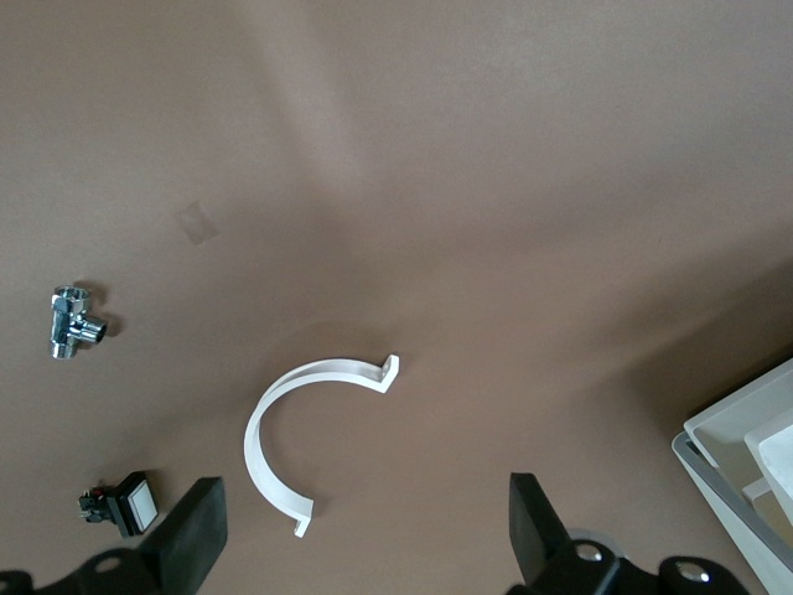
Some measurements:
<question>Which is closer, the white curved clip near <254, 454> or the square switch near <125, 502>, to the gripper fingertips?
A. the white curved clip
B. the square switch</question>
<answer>A. the white curved clip</answer>
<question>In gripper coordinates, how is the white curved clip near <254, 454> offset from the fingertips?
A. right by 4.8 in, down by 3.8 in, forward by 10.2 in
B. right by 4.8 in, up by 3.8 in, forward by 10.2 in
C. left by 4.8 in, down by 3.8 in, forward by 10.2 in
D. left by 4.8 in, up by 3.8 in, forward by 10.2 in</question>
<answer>C. left by 4.8 in, down by 3.8 in, forward by 10.2 in</answer>
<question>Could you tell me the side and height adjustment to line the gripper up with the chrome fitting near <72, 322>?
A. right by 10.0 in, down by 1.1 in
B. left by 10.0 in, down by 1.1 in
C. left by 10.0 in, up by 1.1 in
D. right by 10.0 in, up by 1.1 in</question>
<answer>C. left by 10.0 in, up by 1.1 in</answer>
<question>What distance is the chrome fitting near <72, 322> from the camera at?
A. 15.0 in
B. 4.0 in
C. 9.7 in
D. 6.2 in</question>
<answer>A. 15.0 in</answer>
